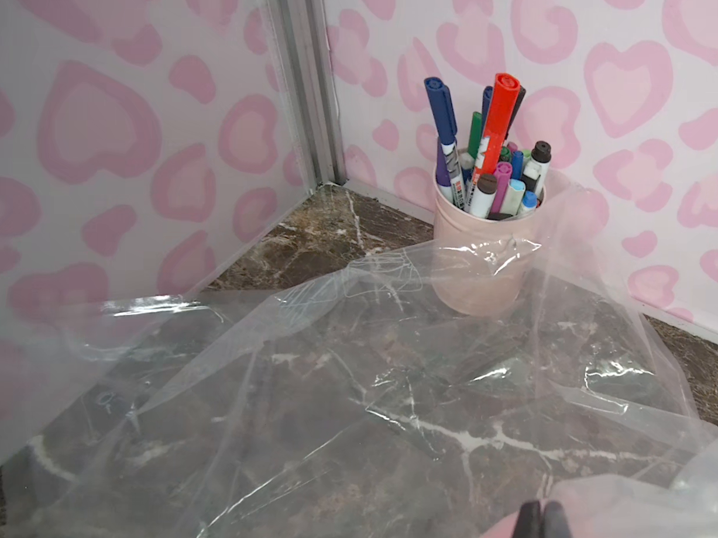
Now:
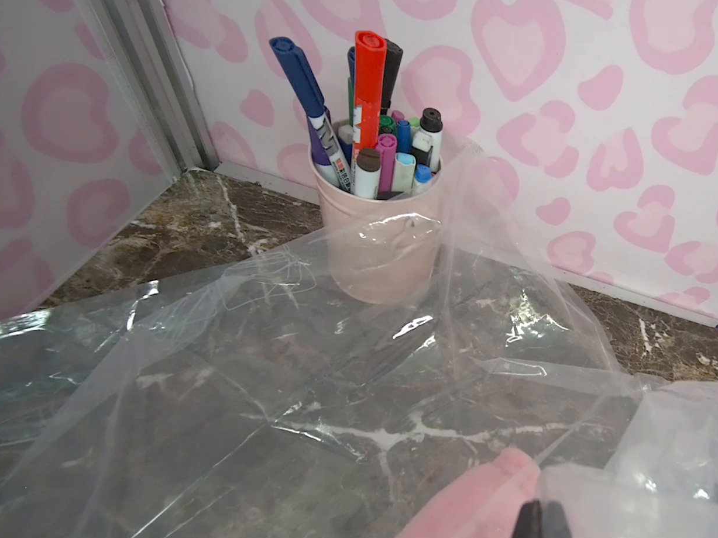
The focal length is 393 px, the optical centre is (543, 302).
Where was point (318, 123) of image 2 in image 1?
[448, 149]
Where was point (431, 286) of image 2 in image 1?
[518, 304]
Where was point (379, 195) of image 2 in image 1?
[490, 215]
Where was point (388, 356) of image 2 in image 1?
[476, 364]
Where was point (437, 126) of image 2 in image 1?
[546, 157]
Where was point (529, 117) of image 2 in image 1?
[627, 153]
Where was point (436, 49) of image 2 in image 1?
[549, 89]
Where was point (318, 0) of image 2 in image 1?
[453, 46]
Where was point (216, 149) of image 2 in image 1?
[346, 168]
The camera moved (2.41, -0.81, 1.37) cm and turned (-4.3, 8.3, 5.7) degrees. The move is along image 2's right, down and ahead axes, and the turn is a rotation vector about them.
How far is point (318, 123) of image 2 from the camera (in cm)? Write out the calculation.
Same point in image 1: (448, 149)
Lens distortion: small, but non-square pixels can throw off triangulation
Depth by eye ≈ 25.0 cm
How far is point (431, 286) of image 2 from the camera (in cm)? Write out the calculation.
Same point in image 1: (518, 304)
Lens distortion: small
With the camera's turn undone = (518, 304) rotated by (4.3, -8.3, -5.7) degrees = (459, 280)
Disparity in x = 459 − 431 = 28 px
Pixels from centre = 459 − 543 = -84 px
Depth = (focal length × move right − pixels from centre × move ahead) / disparity = (393 × 2.41 − (-84) × 1.37) / 28 = (947.13 − (-115.08)) / 28 = 1062.21 / 28 = 37.9 cm
